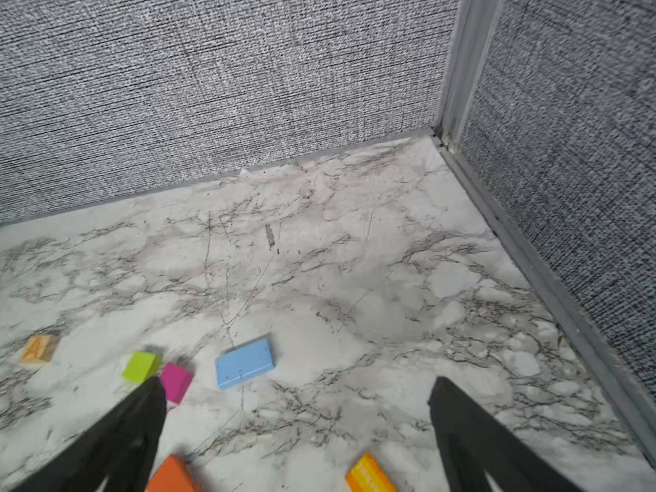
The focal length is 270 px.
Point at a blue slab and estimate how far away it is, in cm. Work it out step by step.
Position in the image: (245, 363)
Endpoints: (216, 375), (270, 352)
Apparent size = √((270 − 216)² + (375 − 352)²) = 59 px
Actual size ≈ 5.9 cm
Depth = focal length × actual size / apparent size = 270 × 5.9 / 59 = 27.0 cm
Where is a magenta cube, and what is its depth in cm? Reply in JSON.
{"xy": [174, 378], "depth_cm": 29.4}
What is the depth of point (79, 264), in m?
0.435
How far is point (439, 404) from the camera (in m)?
0.090
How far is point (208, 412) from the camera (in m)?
0.283
